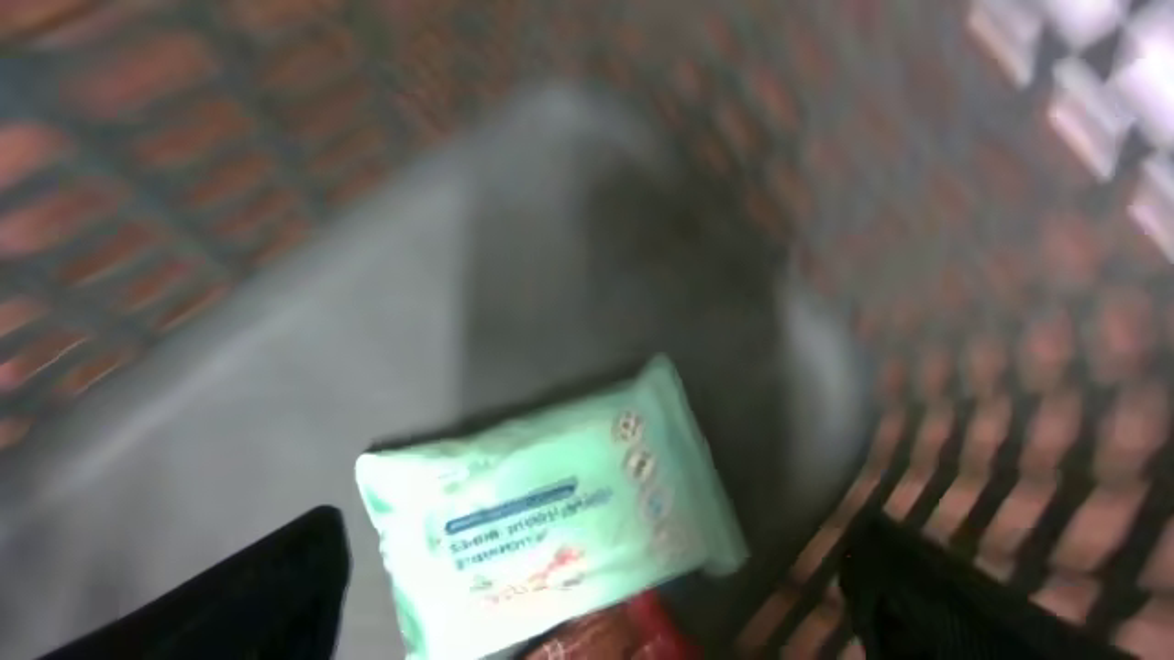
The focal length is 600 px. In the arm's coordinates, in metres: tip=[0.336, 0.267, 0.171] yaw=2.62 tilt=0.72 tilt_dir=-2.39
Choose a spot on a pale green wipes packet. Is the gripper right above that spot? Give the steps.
Pale green wipes packet: pixel (543, 514)
Where the gripper would land: (496, 498)
Offset right in the image ~ 0.018 m
Offset up in the image ~ -0.005 m
Image right, in the arm's axes = (cos(yaw), sin(yaw)) = (cos(2.62), sin(2.62)) = (-0.867, 0.498)
Image up, in the arm's axes = (-sin(yaw), cos(yaw)) = (-0.498, -0.867)
Move = offset right * image right + offset up * image up = 0.018 * (-0.867, 0.498) + (-0.005) * (-0.498, -0.867) = (-0.013, 0.013) m
New position = tip + move = (0.336, 0.267) + (-0.013, 0.013) = (0.323, 0.280) m
Distance to move = sqrt((-0.013)**2 + 0.013**2) = 0.018 m
Lined up (within 0.02 m)? 0.018 < 0.02, so yes
